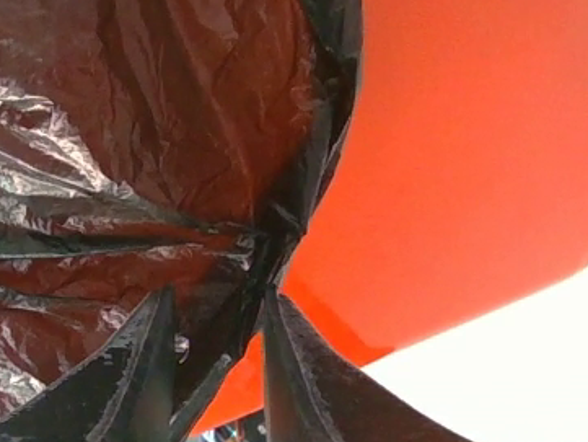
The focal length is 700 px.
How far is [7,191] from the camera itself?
0.444ft

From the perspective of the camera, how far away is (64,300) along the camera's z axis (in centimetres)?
14.7

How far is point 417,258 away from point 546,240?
0.108 m

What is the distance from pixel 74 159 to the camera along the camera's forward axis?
0.131 m

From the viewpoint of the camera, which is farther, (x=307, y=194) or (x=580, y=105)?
(x=580, y=105)

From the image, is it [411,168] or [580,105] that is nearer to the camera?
[411,168]

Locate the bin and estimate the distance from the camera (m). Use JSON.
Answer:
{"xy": [505, 75], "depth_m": 0.293}

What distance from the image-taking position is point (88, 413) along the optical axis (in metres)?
0.080

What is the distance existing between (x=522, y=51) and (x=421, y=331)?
0.135 meters

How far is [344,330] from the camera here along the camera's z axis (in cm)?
29.9

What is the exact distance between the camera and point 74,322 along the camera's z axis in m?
0.148

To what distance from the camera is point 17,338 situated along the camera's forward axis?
5.80 inches

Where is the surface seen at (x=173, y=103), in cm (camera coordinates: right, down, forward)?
(-2.4, -2.3, 13.5)

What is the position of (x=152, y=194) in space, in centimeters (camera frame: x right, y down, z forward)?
(-2.8, -0.5, 13.8)

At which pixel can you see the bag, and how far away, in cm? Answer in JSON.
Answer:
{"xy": [17, 75], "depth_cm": 12.5}

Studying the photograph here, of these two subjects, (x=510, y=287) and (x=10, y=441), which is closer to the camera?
(x=10, y=441)

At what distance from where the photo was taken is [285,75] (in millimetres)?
140

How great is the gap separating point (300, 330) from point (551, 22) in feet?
0.762

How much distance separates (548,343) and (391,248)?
0.223m
